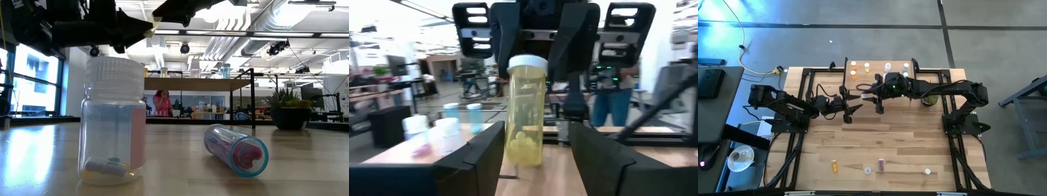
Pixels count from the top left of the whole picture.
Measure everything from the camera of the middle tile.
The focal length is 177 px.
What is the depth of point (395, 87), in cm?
360.9
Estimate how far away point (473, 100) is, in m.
5.536
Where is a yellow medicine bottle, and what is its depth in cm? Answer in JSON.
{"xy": [523, 117], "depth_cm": 10.2}
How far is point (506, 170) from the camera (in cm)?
50.0
